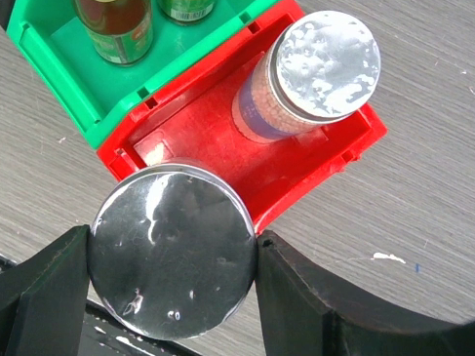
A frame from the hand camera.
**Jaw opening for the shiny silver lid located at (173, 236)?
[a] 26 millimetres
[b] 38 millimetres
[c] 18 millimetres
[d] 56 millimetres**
[d]

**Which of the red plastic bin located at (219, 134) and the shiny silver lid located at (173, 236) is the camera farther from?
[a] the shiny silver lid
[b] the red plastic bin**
[b]

